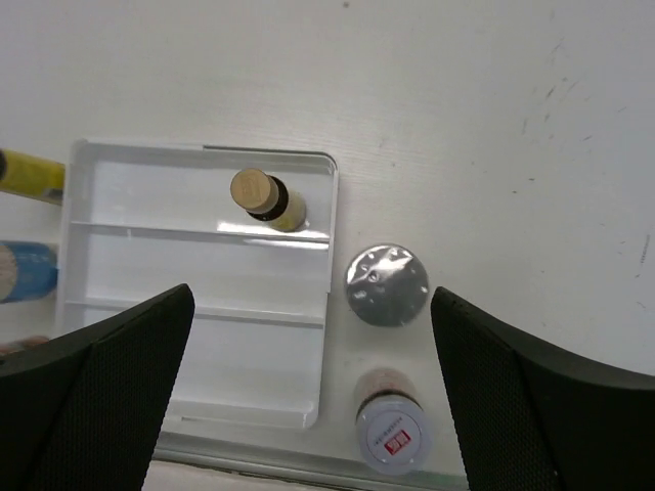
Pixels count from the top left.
<question>depth of pixel (396, 446)
Answer in cm.</question>
<answer>32 cm</answer>
<question>What's the straight distance from the short jar at (389, 436) over to the slim amber bottle at (265, 197) (cm)?</question>
<answer>21 cm</answer>
<question>What's the camera's distance to pixel (59, 300) (cm)?</question>
<answer>39 cm</answer>
<question>camera to the slim amber bottle at (265, 197) distance pls
Answer in cm.</question>
<answer>27 cm</answer>
